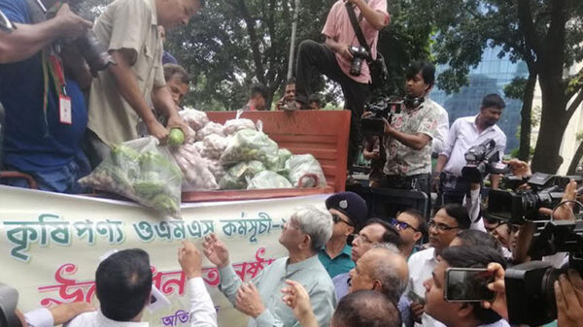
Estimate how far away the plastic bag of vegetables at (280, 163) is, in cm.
316.1
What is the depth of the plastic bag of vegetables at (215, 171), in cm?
304.3
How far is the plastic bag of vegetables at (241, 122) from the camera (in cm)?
332.6
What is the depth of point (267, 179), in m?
2.943
